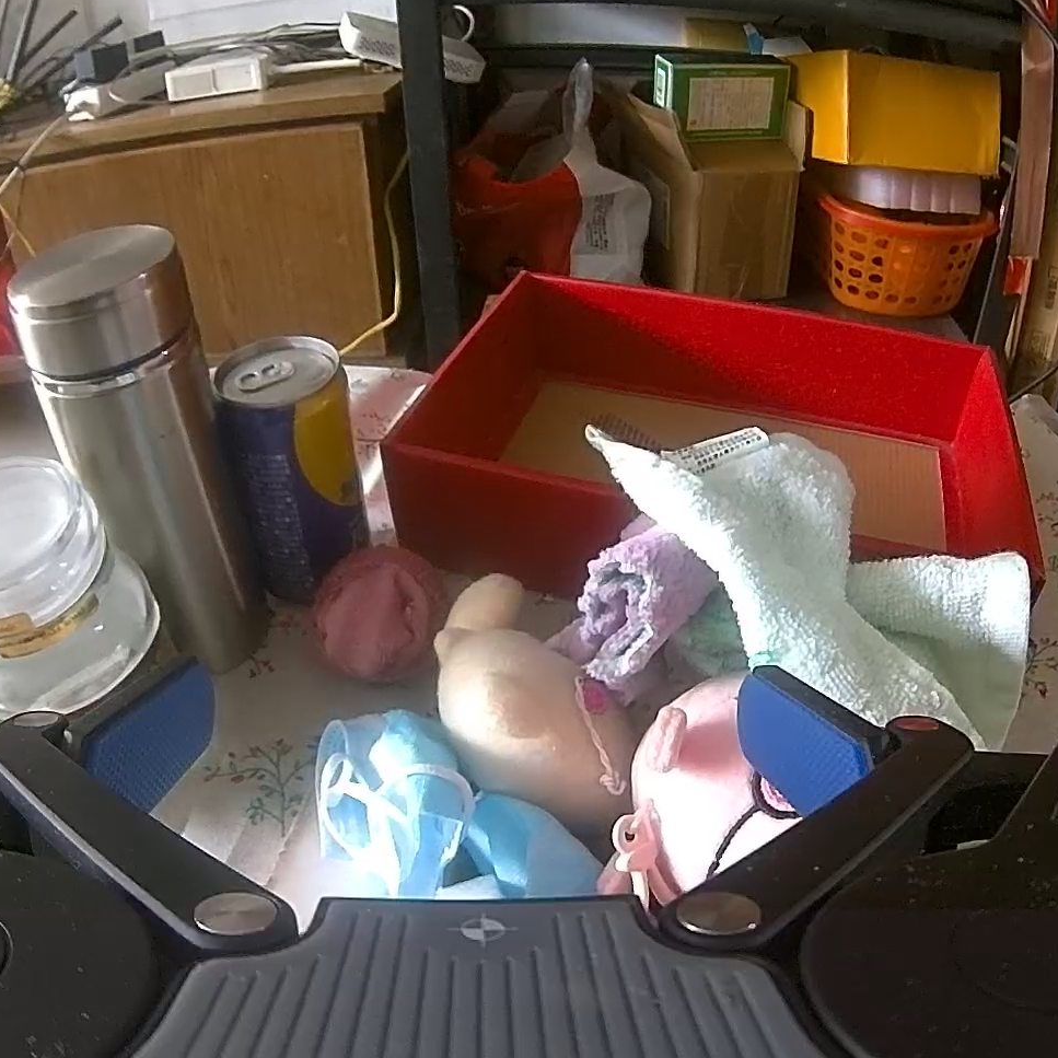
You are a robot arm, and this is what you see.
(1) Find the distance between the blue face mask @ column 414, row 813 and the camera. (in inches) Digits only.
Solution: 8
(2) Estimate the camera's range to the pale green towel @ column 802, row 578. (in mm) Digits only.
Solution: 196
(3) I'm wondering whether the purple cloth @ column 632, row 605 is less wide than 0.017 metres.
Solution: No.
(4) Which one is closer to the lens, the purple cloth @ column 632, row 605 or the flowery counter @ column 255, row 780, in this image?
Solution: purple cloth
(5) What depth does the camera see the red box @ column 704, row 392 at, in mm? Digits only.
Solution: 472
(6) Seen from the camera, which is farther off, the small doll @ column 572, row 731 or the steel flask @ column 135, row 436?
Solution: steel flask
